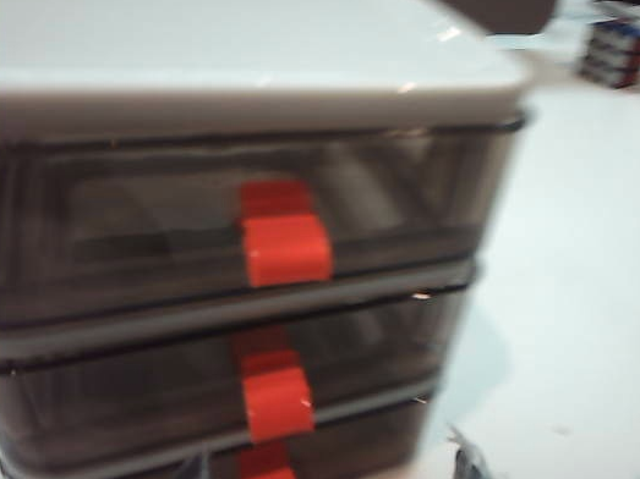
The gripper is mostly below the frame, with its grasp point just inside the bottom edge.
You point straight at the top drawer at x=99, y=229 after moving 2 in to the left and 1 in up.
